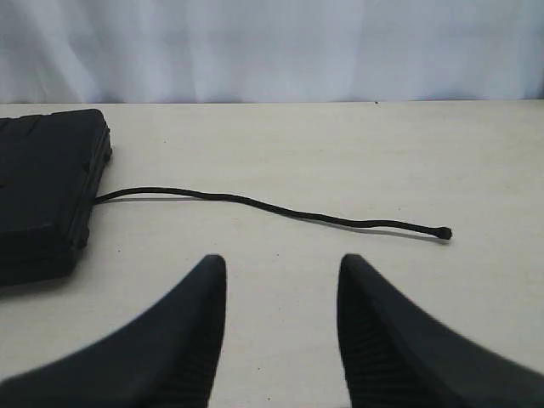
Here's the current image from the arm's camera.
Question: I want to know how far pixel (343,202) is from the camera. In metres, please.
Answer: 0.465

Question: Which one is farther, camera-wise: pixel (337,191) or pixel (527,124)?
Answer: pixel (527,124)

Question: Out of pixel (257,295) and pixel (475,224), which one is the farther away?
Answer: pixel (475,224)

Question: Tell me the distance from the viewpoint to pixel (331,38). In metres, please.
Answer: 0.648

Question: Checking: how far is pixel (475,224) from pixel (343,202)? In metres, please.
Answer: 0.134

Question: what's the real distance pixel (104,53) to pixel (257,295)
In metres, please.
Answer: 0.508

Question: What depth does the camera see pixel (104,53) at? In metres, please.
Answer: 0.673

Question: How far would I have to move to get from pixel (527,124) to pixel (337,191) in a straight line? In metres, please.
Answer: 0.342

